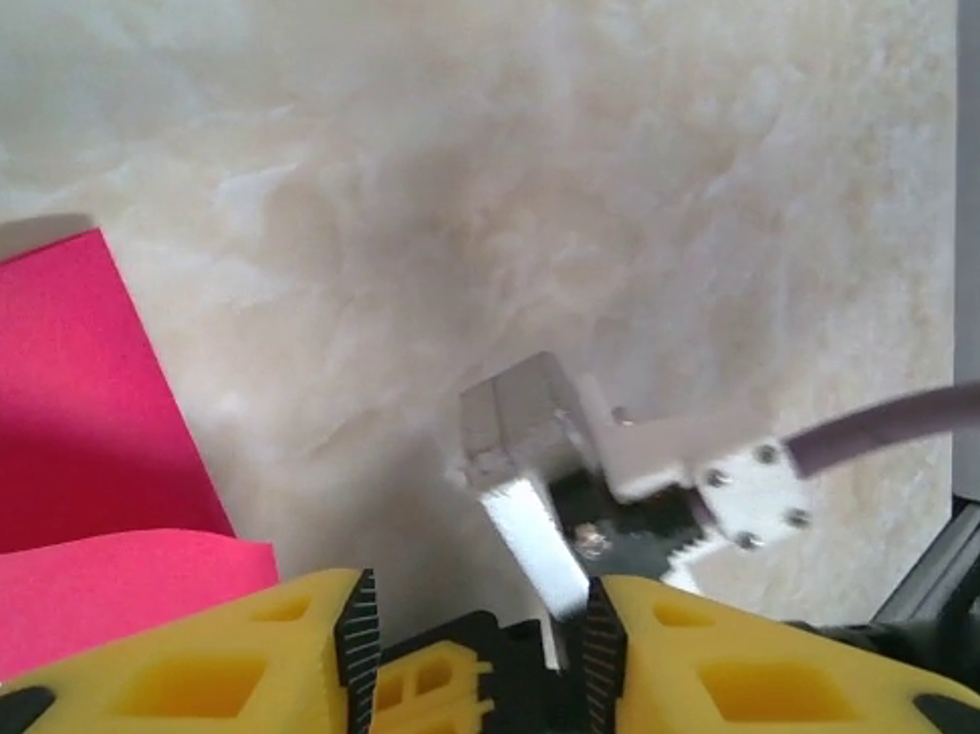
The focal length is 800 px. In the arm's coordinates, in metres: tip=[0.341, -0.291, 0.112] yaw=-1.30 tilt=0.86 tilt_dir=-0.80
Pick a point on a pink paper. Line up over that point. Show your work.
Pink paper: pixel (9, 616)
Going straight down, the gripper lands at: (141, 456)
Offset right in the picture: about -0.026 m
Offset up in the picture: about -0.025 m
Picture right, in the arm's axes = (cos(yaw), sin(yaw)) = (cos(-1.30), sin(-1.30)) = (0.267, -0.964)
Picture up, in the arm's axes = (-sin(yaw), cos(yaw)) = (0.964, 0.267)
Move = offset right * picture right + offset up * picture up = -0.026 * (0.267, -0.964) + (-0.025) * (0.964, 0.267) = (-0.031, 0.018) m
New position = tip + move = (0.341, -0.291) + (-0.031, 0.018) = (0.310, -0.273) m
Length of the move = sqrt((-0.031)^2 + 0.018^2) = 0.036 m
Lined up before the move (within 0.02 m)? 0.036 >= 0.02, so no
